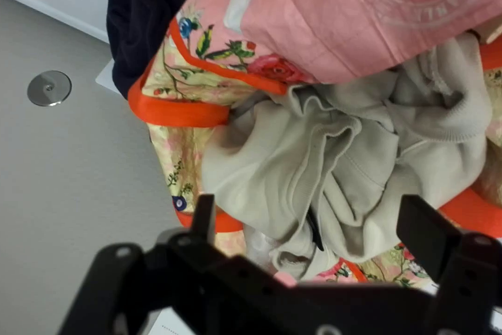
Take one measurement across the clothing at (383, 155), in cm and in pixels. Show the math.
Real size: about 23.2 cm
Edge pixels: (221, 207), (488, 122)
Size in the image = sqrt((488 - 221)^2 + (207 - 122)^2) = 280 px
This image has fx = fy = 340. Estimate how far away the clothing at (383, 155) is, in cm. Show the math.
Depth = focal length * real size / size in the image = 340 * 23.2 / 280 = 28.2 cm
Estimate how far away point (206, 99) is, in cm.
34.5
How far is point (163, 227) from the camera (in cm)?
70.7
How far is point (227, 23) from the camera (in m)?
0.228
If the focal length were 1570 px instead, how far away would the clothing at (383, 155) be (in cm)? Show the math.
Depth = focal length * real size / size in the image = 1570 * 23.2 / 280 = 130.1 cm
